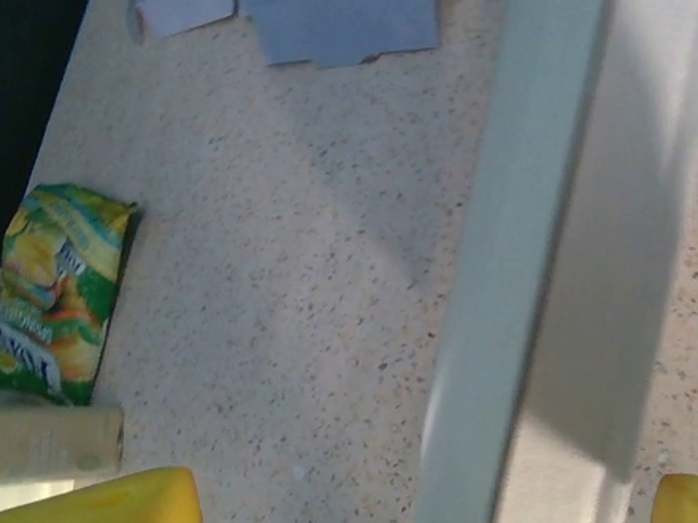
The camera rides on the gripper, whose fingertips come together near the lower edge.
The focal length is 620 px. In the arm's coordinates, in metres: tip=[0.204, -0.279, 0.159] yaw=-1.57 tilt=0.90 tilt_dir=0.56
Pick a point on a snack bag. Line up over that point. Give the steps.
Snack bag: at (53, 298)
Spot straight below the gripper: (664, 468)
Error right in the picture ≈ -0.384 m
Error up in the picture ≈ 0.099 m
Picture right, in the arm's axes = (cos(yaw), sin(yaw)) = (cos(-1.57), sin(-1.57)) = (0.001, -1.000)
Picture up, in the arm's axes = (-sin(yaw), cos(yaw)) = (1.000, 0.001)
Move = error right * picture right + error up * picture up = -0.384 * (0.001, -1.000) + 0.099 * (1.000, 0.001) = (0.099, 0.384) m
New position = tip + move = (0.204, -0.279) + (0.099, 0.384) = (0.303, 0.105) m
Distance to move = sqrt(0.099^2 + 0.384^2) = 0.397 m
Lined up before the move (within 0.02 m)? 0.397 >= 0.02, so no
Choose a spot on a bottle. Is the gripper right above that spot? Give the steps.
Bottle: at (27, 442)
Spot straight below the gripper: (664, 468)
Error right in the picture ≈ -0.332 m
Error up in the picture ≈ 0.004 m
Picture right, in the arm's axes = (cos(yaw), sin(yaw)) = (cos(-1.57), sin(-1.57)) = (0.001, -1.000)
Picture up, in the arm's axes = (-sin(yaw), cos(yaw)) = (1.000, 0.001)
Move = error right * picture right + error up * picture up = -0.332 * (0.001, -1.000) + 0.004 * (1.000, 0.001) = (0.004, 0.332) m
New position = tip + move = (0.204, -0.279) + (0.004, 0.332) = (0.208, 0.053) m
Distance to move = sqrt(0.004^2 + 0.332^2) = 0.332 m
Lined up (within 0.02 m)? 0.332 >= 0.02, so no
